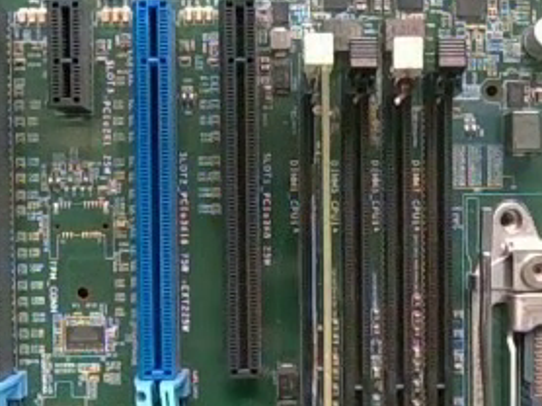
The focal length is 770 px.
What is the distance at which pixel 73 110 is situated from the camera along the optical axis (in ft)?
0.622

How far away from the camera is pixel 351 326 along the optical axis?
0.190m

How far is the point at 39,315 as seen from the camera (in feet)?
0.629

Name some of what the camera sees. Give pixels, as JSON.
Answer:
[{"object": "ram", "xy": [330, 266]}]

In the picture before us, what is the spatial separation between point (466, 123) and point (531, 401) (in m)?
0.071

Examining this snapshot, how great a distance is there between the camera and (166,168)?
18.6 cm

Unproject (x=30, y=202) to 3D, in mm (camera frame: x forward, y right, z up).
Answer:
(193, -60, 0)

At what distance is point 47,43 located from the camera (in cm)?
19.3

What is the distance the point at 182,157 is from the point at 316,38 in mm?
45

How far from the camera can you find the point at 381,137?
7.54 inches

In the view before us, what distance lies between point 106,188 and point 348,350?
72 millimetres

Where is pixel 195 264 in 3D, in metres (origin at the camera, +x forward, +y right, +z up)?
(0.192, -0.019, -0.015)

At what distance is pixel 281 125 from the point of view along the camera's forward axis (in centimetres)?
19.3

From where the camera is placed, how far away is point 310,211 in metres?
0.191

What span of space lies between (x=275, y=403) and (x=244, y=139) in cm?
6.6
